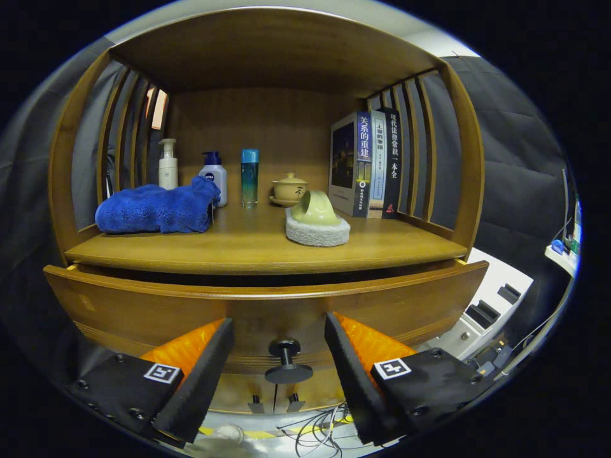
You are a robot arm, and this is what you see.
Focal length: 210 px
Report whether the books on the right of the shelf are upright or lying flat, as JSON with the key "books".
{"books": "upright"}
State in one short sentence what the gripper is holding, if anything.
The gripper isn't holding anything.
Along the viewing direction, how far away is the blue towel at 158,210 in cm? Tell me briefly.
20.8 centimetres, roughly.
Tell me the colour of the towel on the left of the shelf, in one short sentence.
The towel is blue.
